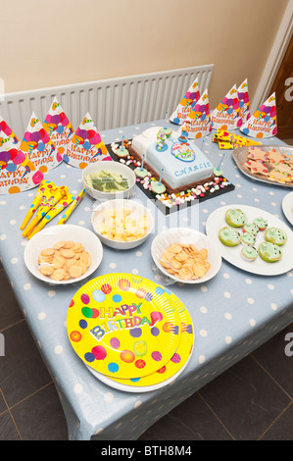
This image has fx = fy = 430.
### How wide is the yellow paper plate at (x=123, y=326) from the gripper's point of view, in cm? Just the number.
22.9

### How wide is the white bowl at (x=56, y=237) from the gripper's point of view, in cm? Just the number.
17.4

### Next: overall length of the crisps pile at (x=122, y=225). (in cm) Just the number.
12.1

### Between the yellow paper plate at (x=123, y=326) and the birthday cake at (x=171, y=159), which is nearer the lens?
yellow paper plate

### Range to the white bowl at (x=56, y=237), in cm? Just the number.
97.8

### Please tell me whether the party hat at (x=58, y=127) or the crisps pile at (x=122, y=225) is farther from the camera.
party hat

